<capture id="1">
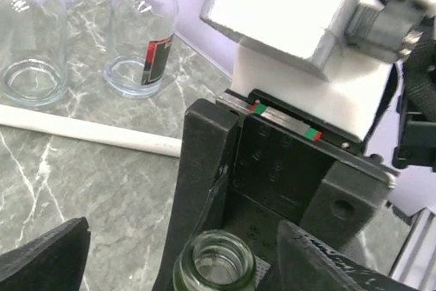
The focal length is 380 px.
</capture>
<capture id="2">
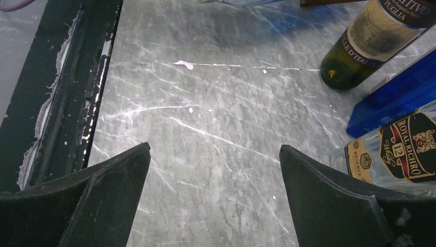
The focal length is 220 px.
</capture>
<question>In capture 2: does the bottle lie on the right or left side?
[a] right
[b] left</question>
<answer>[a]</answer>
